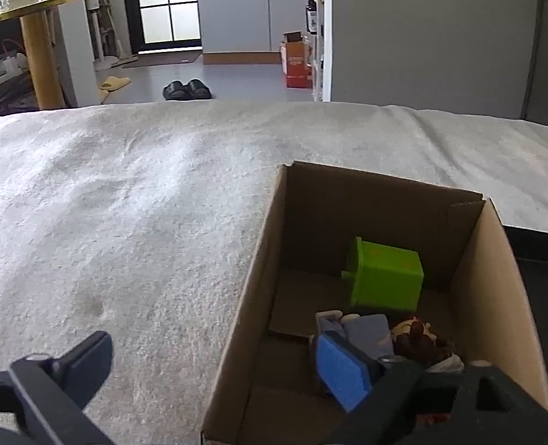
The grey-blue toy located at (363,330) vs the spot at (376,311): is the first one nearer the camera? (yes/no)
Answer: Yes
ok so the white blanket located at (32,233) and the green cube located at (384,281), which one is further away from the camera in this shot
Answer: The white blanket
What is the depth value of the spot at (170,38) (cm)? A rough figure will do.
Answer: 281 centimeters
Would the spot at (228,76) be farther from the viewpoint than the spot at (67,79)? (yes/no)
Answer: Yes
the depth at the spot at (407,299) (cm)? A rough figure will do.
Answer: 24 centimeters
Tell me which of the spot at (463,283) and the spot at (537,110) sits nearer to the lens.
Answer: The spot at (463,283)
